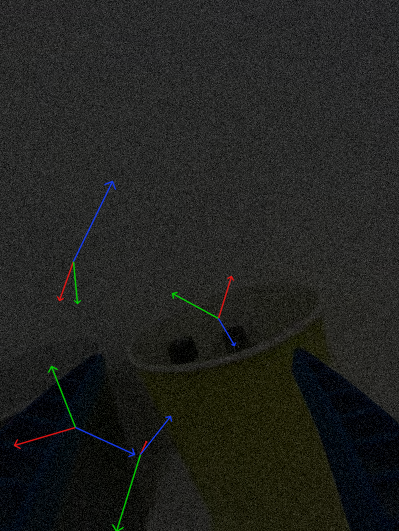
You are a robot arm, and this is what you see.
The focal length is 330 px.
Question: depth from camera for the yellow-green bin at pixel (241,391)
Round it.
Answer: Roughly 25 cm.

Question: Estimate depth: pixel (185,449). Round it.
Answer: Roughly 30 cm.

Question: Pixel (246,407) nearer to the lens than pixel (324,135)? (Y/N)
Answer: Y.

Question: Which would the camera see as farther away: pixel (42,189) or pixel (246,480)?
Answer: Pixel (42,189).

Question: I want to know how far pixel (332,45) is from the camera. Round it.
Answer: Roughly 35 cm.

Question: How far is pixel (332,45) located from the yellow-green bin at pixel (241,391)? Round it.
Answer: Roughly 36 cm.

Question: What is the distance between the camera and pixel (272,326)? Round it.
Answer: Roughly 39 cm.

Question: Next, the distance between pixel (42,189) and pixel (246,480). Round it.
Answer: Roughly 41 cm.

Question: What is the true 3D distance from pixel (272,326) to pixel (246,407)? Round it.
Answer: Roughly 15 cm.

